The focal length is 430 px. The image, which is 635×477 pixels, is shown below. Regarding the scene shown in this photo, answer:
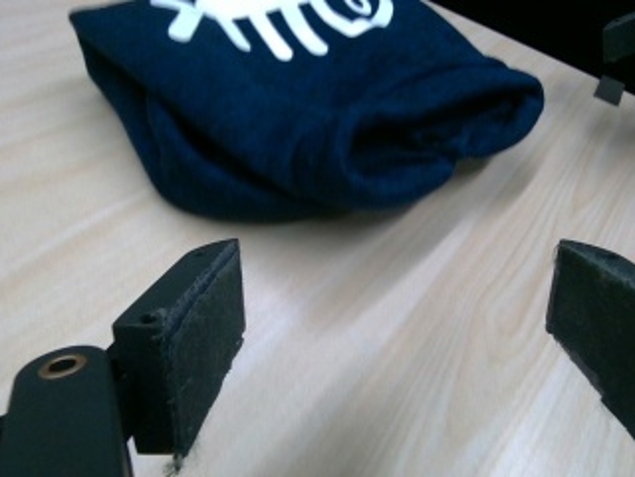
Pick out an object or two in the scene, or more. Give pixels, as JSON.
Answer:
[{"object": "brass-coloured ring", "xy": [62, 364]}]

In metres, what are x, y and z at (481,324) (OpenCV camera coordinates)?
(0.067, 0.035, 0.169)

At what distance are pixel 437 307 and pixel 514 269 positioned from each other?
4.9 centimetres

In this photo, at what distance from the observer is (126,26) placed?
19.2 cm

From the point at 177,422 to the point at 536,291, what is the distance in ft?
0.544

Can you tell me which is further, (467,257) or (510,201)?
(510,201)

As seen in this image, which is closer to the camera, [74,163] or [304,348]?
[304,348]

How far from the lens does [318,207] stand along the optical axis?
18.3cm

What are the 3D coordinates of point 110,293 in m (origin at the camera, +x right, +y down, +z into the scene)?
(-0.073, 0.019, 0.161)

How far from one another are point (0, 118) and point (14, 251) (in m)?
0.086

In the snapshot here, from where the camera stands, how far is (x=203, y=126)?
17.1cm

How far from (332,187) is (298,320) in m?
0.051

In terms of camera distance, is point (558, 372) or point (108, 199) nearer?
point (558, 372)

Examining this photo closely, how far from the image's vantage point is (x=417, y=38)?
0.736 ft

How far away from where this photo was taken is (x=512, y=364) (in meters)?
0.159

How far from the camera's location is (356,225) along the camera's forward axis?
19.8 cm

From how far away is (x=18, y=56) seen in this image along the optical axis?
9.92 inches

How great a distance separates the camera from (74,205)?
18.6cm
